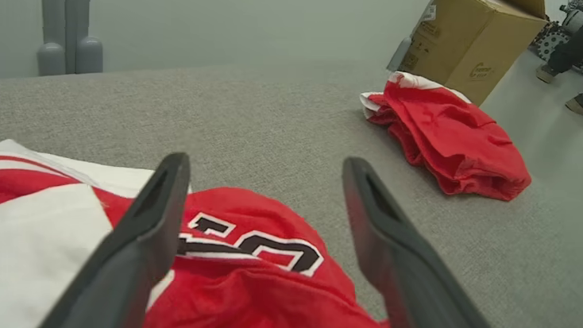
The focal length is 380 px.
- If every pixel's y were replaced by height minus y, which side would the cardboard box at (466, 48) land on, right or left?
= right
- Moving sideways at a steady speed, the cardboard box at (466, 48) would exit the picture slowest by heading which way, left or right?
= left
